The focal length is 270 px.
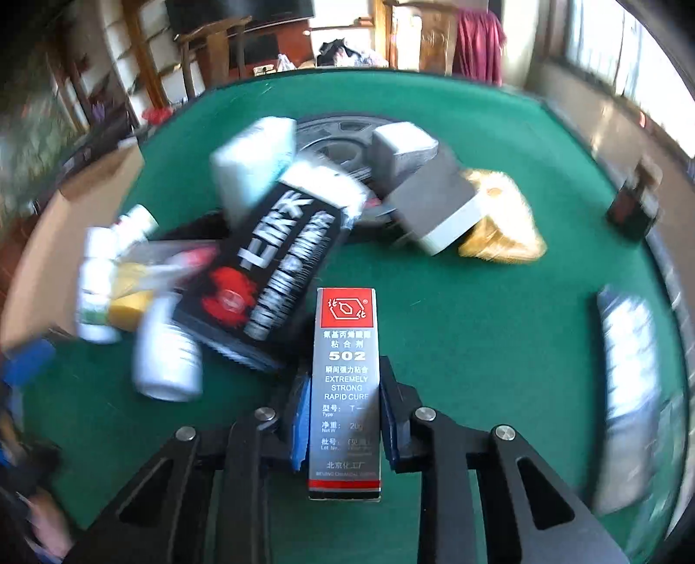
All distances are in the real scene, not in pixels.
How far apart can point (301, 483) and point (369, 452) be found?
0.045m

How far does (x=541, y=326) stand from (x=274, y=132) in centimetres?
17.9

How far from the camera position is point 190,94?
653mm

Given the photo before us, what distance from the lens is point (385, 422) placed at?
8.0 centimetres

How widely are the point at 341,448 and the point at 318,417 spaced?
0.54 inches

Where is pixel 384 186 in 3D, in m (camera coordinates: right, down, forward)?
(0.029, -0.079, 0.184)

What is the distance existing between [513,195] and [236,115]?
378 millimetres

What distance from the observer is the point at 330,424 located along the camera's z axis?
0.084 m

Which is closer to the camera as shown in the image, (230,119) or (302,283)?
(302,283)

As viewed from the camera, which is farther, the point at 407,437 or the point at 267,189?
the point at 267,189

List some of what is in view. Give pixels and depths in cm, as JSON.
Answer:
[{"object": "gold wrapper", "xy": [499, 225], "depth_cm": 13.4}, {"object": "grey box", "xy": [438, 204], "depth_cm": 13.4}, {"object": "green table", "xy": [478, 325], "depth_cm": 13.1}, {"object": "black packet", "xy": [269, 277], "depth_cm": 10.8}]

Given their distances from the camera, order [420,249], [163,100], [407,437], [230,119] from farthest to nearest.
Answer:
[163,100], [230,119], [420,249], [407,437]

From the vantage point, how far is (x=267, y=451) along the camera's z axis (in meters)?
0.062

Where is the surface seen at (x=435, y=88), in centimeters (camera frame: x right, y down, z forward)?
(15.8, -35.9, 34.5)

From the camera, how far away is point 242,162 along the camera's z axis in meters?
0.100

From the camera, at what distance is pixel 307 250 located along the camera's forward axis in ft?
0.362

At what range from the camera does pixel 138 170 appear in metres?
0.254

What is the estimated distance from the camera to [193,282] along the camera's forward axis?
109mm
